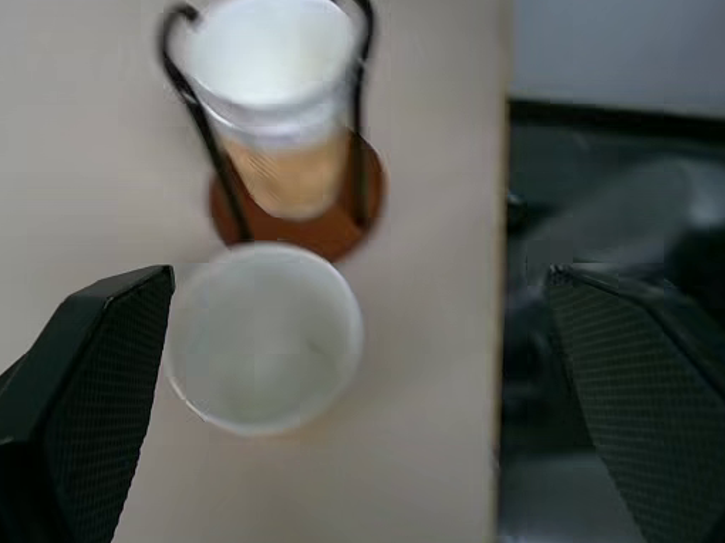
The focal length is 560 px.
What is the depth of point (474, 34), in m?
0.383
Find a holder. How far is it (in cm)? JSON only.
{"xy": [333, 233], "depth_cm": 31.3}
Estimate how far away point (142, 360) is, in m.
0.088
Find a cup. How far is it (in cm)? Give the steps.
Pixel: (269, 54)
Edge pixels: (196, 92), (349, 108)
Span in pixels = √((349 − 196)² + (108 − 92)²) = 154 px
Physical span ≈ 6.6 cm
Distance from the camera = focal length × physical span / span in pixels = 560 × 6.6 / 154 = 24.0 cm
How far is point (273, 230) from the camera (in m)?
0.319
